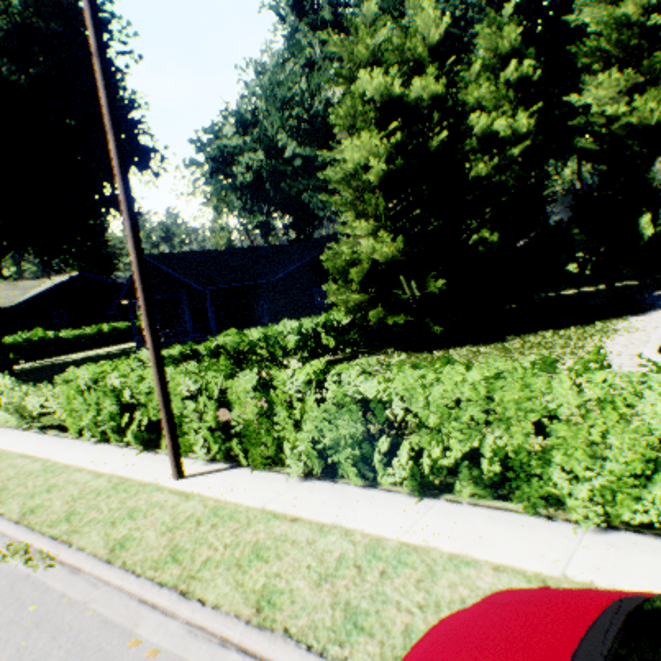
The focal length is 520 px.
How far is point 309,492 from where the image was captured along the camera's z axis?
7632 millimetres

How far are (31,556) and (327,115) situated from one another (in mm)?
31378

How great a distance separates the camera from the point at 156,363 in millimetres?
8685

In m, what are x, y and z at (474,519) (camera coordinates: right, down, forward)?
(1.73, 2.29, 6.22)

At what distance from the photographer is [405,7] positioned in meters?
33.5

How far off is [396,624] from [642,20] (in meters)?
39.3

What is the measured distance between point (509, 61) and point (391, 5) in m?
9.21

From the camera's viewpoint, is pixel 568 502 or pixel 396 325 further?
pixel 396 325

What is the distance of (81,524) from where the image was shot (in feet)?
24.6

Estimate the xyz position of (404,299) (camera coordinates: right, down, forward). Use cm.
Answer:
(265, -105, 1924)

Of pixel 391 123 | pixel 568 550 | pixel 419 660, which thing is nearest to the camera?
pixel 419 660

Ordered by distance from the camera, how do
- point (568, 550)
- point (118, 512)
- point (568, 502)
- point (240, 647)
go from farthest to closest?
point (118, 512) > point (568, 502) > point (568, 550) > point (240, 647)

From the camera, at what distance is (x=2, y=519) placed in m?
8.08

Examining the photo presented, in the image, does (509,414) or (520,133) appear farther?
(520,133)

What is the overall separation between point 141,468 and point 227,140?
3485 centimetres

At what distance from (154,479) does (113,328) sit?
3947 cm

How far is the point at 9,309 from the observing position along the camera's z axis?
45210 millimetres

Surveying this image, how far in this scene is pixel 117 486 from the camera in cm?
894

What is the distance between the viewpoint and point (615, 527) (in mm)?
5662

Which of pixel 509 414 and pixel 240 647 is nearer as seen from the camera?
pixel 240 647

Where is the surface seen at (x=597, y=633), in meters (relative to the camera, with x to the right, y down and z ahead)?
(1.41, 1.61, 2.71)

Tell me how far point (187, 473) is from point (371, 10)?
1772 centimetres

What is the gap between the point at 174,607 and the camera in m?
5.17
